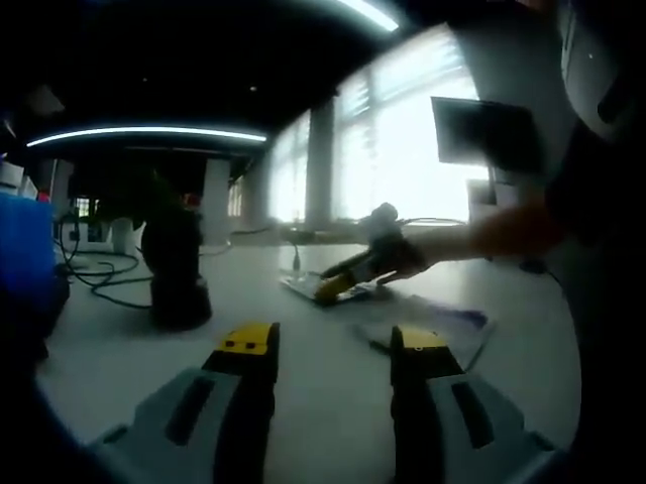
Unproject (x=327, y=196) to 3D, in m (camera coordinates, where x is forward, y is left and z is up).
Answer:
(2.797, 0.018, 0.666)

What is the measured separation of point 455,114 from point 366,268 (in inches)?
42.87

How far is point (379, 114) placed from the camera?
194.7 centimetres

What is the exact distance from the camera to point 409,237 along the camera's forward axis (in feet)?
1.18

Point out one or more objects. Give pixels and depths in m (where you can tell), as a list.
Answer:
- scanner [175,267]: 0.203 m
- pouch [307,285]

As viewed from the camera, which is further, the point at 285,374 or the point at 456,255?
the point at 456,255

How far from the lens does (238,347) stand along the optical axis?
8.5cm

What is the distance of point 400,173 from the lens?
182.4 centimetres

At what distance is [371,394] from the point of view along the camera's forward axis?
146 millimetres

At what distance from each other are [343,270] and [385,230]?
0.10 m

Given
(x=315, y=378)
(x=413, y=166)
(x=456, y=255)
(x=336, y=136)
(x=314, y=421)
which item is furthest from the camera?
(x=336, y=136)

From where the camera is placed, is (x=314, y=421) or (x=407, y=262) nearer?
(x=314, y=421)

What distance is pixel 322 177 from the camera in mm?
2885

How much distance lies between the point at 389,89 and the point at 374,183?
109.7 cm

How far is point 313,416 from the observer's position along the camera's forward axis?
0.397 feet

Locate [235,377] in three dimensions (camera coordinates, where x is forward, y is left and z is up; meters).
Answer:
(0.064, 0.035, -0.049)

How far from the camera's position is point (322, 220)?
2.92 metres

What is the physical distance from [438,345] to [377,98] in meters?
2.56
